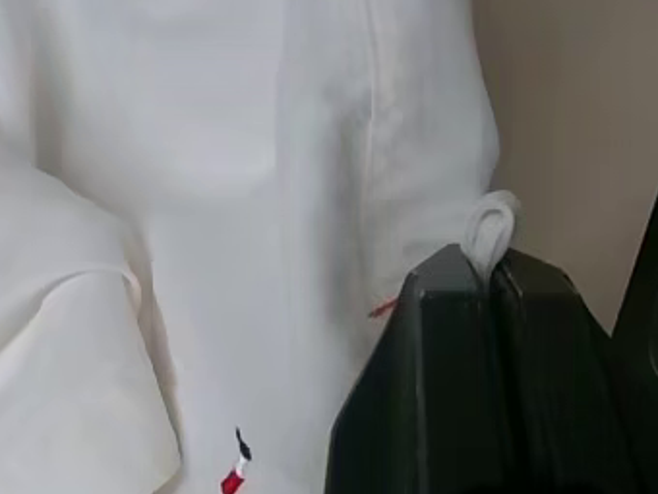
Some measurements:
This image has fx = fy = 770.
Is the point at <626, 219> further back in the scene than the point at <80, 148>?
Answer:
no
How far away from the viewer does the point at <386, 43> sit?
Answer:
11.0 centimetres
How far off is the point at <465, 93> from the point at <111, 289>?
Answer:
10.1 centimetres
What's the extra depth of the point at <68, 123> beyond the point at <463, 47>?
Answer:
10.1 centimetres
